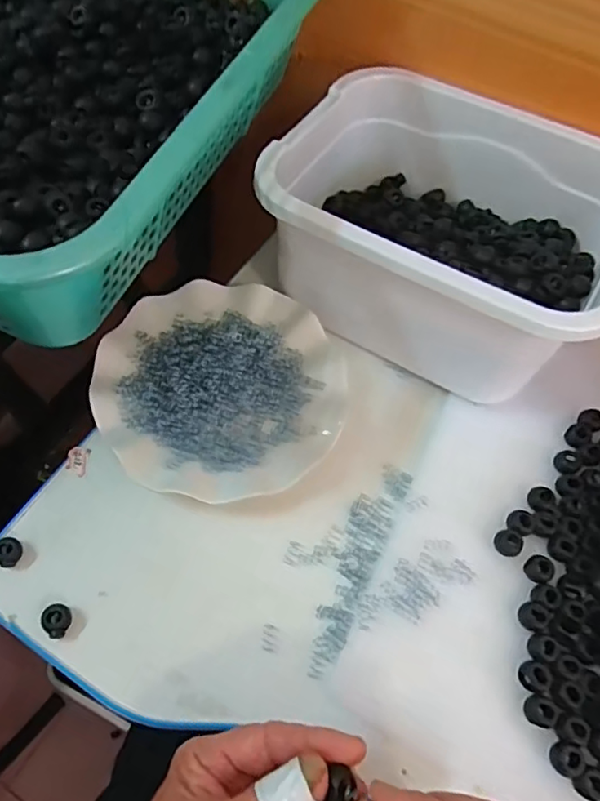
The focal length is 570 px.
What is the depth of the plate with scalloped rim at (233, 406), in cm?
42.7
